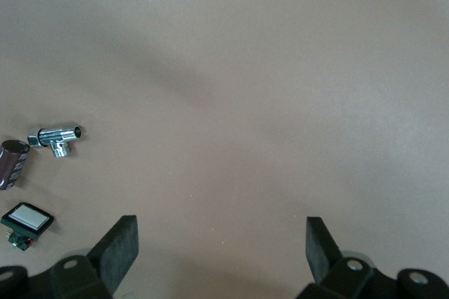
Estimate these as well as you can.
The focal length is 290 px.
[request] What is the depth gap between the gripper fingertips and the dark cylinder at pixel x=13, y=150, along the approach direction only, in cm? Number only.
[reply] 19.4
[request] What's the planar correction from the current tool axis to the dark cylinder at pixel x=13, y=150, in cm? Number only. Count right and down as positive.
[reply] [-27.3, -1.2]
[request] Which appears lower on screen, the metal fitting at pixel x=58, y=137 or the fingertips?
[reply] the fingertips
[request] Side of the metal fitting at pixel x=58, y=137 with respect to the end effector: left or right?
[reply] left
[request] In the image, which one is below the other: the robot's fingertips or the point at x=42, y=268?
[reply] the point at x=42, y=268
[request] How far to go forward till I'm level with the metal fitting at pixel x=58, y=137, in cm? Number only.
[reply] 19.4
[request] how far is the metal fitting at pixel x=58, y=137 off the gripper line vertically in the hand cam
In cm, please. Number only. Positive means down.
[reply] -2.9
